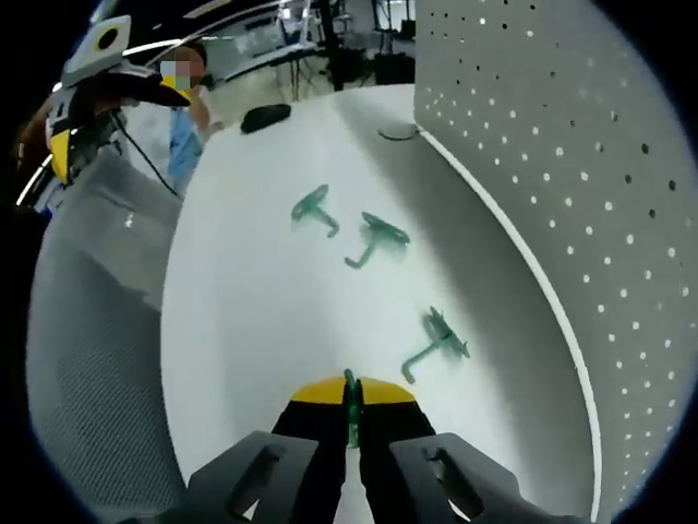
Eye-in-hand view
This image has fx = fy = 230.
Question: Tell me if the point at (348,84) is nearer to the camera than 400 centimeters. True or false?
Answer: true

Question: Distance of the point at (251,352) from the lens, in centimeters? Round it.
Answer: 16 centimeters

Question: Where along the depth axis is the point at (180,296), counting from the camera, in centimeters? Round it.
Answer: 19 centimeters

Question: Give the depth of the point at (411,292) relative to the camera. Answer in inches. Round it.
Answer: 7 inches

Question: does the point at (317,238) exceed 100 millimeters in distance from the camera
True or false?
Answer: true

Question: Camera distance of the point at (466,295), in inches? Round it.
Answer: 6 inches

